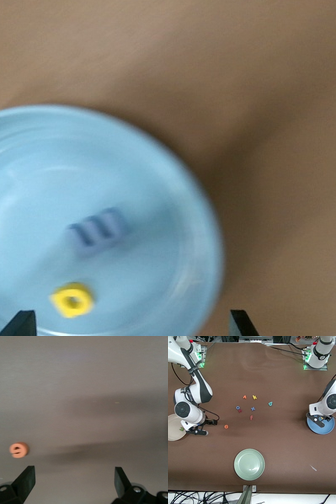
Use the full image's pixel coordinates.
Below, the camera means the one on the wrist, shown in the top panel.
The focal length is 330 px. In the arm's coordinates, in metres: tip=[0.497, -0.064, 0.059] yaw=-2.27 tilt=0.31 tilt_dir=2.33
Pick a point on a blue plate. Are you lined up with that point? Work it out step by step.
Blue plate: at (8, 174)
Going straight down, the gripper lands at: (141, 253)
Error right in the image ≈ -0.081 m
Error up in the image ≈ 0.056 m
Image right, in the arm's axes = (cos(yaw), sin(yaw)) = (cos(-2.27), sin(-2.27)) = (-0.644, -0.765)
Image up, in the arm's axes = (-sin(yaw), cos(yaw)) = (0.765, -0.644)
Move = error right * image right + error up * image up = -0.081 * (-0.644, -0.765) + 0.056 * (0.765, -0.644) = (0.095, 0.026) m
Target = tip + move = (0.497, -0.064) + (0.095, 0.026) = (0.592, -0.038) m
Distance to move = sqrt(0.095^2 + 0.026^2) = 0.098 m
Lined up (within 0.02 m)? 0.098 >= 0.02, so no
